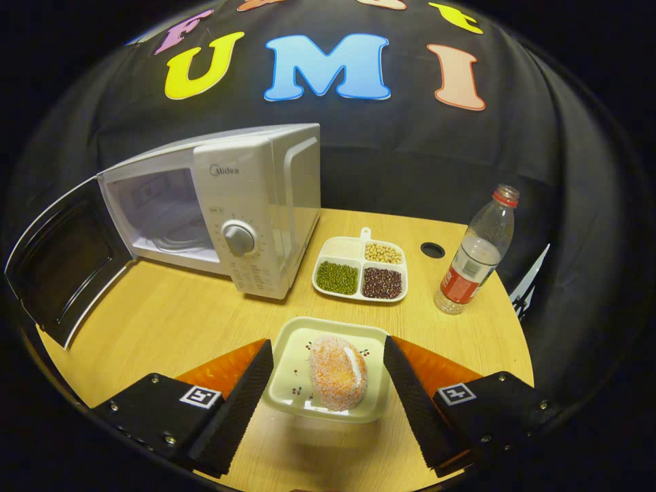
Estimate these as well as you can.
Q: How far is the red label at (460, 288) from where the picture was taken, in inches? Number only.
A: 10.3
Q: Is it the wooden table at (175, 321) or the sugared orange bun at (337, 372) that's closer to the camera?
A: sugared orange bun
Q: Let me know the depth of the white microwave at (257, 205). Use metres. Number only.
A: 0.207
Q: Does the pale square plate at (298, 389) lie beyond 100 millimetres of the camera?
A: Yes
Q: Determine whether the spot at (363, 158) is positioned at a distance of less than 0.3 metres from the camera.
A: No
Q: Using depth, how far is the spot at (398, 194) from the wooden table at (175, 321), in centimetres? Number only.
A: 62.7
